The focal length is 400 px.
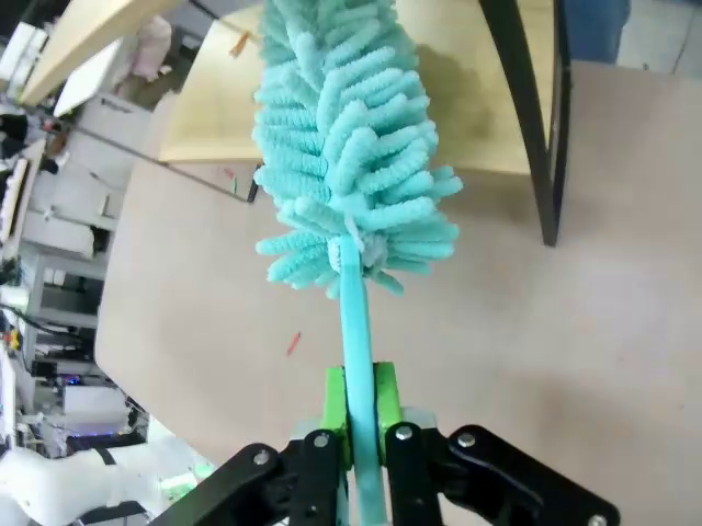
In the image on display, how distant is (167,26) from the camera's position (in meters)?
1.76

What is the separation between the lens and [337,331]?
1.438ft

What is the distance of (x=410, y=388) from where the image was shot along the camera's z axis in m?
0.39

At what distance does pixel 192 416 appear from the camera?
0.54 meters

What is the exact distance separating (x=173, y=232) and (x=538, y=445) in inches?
24.20

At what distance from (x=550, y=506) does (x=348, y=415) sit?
0.07 meters

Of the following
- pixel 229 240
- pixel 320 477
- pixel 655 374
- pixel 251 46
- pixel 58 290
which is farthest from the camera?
pixel 58 290

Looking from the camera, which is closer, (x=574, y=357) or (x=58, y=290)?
(x=574, y=357)

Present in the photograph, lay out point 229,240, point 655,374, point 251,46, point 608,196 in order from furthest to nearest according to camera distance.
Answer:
point 229,240 > point 251,46 > point 608,196 > point 655,374

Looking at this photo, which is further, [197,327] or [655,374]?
[197,327]

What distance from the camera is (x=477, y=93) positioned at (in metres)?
0.23

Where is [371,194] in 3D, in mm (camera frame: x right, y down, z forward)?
(8, -30, 155)

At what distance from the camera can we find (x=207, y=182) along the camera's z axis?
59.5 centimetres

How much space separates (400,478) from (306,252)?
4.03 inches

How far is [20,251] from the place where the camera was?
1.67 m

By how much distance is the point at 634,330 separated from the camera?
0.29 m

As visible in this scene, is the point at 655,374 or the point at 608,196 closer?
the point at 655,374

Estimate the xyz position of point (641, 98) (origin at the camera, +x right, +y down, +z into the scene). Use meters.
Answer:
(0.297, -0.178, 0.301)

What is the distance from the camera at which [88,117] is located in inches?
129.76

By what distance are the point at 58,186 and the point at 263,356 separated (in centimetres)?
436.4

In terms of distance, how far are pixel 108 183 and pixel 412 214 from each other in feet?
10.46

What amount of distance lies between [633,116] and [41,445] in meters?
2.87

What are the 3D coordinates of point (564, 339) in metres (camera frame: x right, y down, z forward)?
(0.191, 0.062, 0.319)
